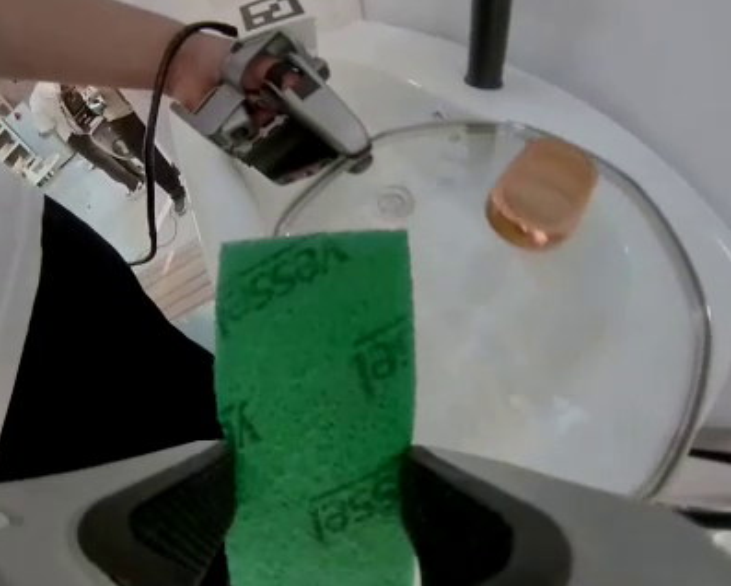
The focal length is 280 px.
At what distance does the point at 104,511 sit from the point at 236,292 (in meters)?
0.078

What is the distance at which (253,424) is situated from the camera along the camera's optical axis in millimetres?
90

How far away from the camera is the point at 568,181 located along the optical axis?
0.349ft

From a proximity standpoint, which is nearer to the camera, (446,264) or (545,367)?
(545,367)

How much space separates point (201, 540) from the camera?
6.4cm

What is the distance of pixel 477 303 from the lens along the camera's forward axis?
0.927 ft

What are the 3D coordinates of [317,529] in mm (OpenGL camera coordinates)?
(-16, -95, -89)

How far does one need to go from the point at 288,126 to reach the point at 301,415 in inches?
9.89

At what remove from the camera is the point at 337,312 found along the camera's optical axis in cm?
10.0

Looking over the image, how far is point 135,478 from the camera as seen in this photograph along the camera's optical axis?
2.01 inches

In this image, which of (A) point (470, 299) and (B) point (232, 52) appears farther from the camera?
(A) point (470, 299)

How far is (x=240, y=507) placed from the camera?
8.5cm

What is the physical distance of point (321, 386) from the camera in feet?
0.315

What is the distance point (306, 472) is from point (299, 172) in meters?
0.245

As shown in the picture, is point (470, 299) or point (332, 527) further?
point (470, 299)

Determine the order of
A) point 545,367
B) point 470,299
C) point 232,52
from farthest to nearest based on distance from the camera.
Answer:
point 470,299
point 545,367
point 232,52

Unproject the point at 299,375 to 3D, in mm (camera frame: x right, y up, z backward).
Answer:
(-23, -30, -95)

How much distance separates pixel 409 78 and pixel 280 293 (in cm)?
36.1

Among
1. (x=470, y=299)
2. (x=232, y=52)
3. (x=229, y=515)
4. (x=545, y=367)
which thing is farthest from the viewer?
(x=470, y=299)

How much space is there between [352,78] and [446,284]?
343mm

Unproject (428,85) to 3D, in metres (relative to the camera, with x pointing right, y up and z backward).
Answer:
(0.082, 0.249, -0.297)

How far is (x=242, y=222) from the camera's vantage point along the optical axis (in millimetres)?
211

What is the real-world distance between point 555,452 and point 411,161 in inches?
14.77
